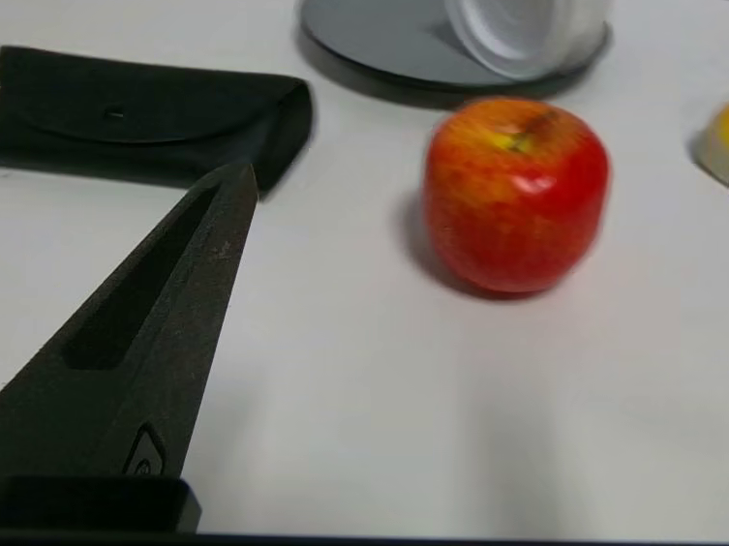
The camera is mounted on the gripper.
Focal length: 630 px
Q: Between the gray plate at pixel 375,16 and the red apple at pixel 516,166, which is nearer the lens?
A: The red apple is closest.
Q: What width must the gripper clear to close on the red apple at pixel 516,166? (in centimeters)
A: Something like 7.2 centimeters.
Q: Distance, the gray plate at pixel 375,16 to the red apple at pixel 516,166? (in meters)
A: 0.299 meters or so.
